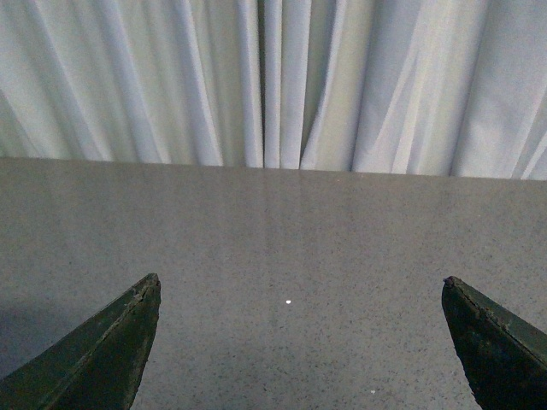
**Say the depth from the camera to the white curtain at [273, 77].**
58.2 cm.

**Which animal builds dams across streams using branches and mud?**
The beaver

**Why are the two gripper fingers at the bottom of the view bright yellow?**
They aren't yellow; both fingers are black.

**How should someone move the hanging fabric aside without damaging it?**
Slide it gently, without yanking

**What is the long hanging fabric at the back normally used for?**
Covering windows or dividing a space

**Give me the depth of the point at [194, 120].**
67.6 cm.

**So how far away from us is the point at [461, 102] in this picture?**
58.4 cm.

